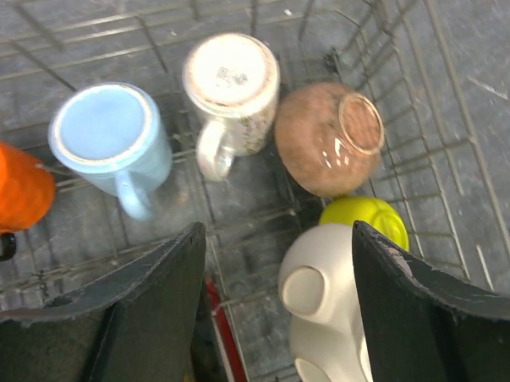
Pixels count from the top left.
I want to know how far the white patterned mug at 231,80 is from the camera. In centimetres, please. 32.7
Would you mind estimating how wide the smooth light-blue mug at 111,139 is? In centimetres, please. 12.2
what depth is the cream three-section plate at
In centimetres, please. 32.5
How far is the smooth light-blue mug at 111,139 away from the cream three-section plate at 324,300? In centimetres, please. 24.7
